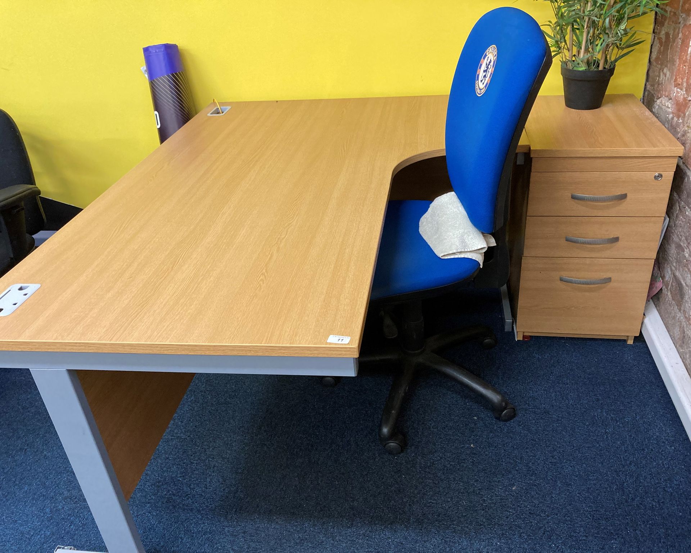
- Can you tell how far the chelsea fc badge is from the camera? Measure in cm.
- Approx. 224 centimeters
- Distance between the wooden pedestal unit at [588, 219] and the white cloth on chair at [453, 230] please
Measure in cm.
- Approx. 52 centimeters
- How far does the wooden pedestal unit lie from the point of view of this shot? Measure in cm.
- Approx. 270 centimeters
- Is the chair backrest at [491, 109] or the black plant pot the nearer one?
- The chair backrest
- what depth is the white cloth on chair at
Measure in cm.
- Approx. 242 centimeters
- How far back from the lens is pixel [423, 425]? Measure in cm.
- Approx. 269 centimeters
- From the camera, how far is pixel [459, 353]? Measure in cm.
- Approx. 296 centimeters
